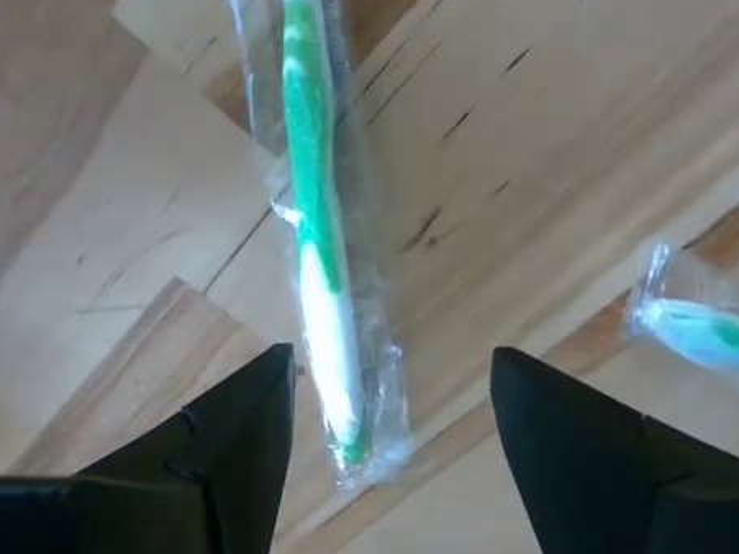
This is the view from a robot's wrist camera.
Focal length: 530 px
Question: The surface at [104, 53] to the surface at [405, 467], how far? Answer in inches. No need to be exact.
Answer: 5 inches

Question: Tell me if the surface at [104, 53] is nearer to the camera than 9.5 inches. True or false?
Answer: true

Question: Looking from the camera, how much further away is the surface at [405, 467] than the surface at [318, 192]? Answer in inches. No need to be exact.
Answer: 2 inches

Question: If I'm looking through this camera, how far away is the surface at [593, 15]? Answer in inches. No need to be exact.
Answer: 4 inches

